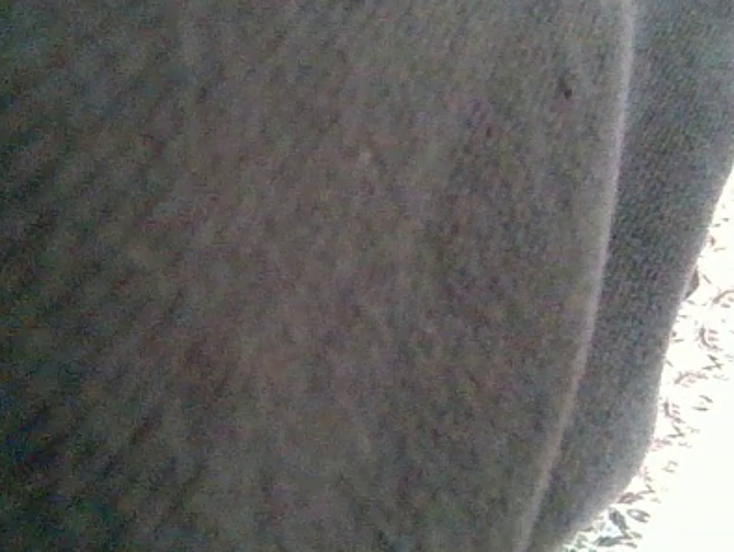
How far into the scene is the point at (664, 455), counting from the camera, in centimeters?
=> About 42.9 cm from the camera.
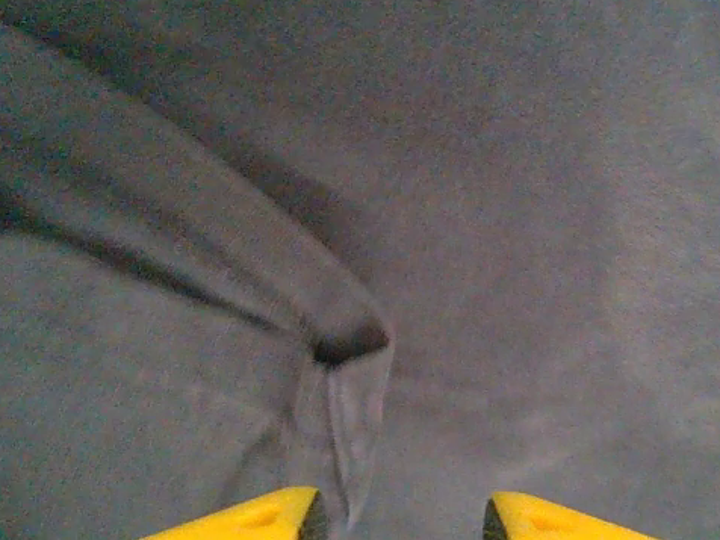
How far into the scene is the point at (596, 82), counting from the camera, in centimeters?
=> About 16.5 cm from the camera.
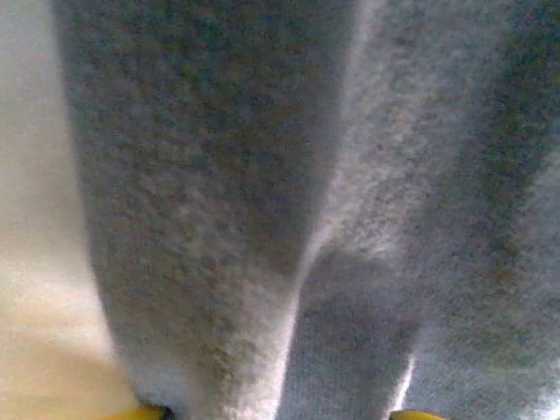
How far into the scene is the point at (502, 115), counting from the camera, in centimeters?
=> About 8.3 cm from the camera.
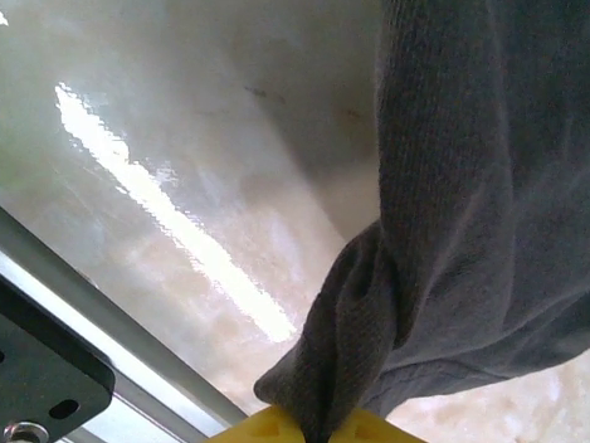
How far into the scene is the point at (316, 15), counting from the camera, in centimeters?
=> About 13.2 cm from the camera.
